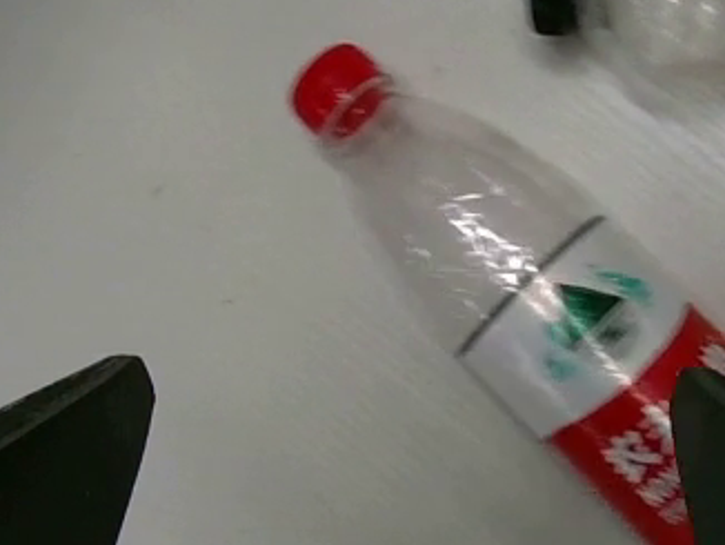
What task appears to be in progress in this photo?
The gripper appears to be approaching a plastic bottle in order to grasp it.
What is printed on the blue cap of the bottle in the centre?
The cap is red, with no visible print.
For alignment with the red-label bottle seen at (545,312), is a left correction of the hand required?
No.
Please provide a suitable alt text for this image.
A clear plastic bottle lies on a pale surface between two dark gripper fingers.
